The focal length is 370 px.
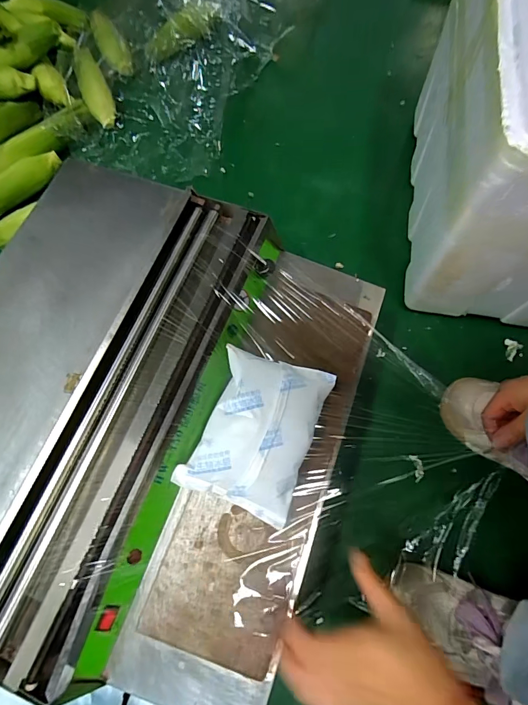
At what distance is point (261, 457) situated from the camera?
0.352 metres

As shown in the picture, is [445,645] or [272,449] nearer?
[272,449]

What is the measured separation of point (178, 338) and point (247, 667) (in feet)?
1.029

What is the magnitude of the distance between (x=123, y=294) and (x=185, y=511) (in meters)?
0.237

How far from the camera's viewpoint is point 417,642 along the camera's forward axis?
1.008ft

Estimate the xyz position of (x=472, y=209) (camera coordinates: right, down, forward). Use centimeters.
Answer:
(20.7, -14.2, 36.1)

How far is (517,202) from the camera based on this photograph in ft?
1.110

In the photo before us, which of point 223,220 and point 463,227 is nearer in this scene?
point 463,227

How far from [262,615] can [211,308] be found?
0.300 metres

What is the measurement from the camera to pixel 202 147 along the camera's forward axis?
0.703 metres

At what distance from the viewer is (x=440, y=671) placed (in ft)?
0.967

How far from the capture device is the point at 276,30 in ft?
2.698

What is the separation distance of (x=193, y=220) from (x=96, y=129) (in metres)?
0.436

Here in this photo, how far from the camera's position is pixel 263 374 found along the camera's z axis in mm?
373

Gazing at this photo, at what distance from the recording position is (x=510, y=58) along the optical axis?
0.336 meters

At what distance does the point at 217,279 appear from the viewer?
1.332ft

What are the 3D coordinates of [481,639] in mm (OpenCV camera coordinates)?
(211, 276, 364)

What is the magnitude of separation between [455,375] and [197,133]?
64.4 centimetres

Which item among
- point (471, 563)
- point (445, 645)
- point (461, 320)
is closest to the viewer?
point (445, 645)

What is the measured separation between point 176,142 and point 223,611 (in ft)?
2.470

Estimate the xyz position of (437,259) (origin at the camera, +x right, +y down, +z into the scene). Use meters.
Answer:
(0.211, -0.114, 0.447)

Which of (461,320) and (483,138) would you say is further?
(461,320)

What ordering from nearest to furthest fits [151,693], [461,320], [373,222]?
1. [151,693]
2. [461,320]
3. [373,222]
